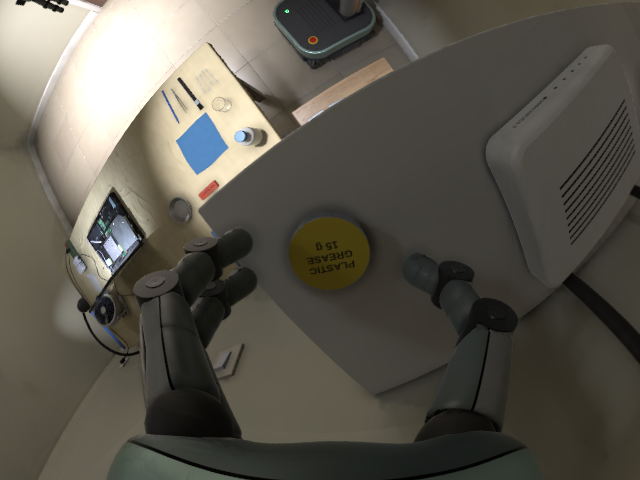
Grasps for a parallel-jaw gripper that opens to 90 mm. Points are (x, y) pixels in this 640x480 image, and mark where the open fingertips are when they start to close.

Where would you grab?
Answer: [[273, 246], [383, 247]]

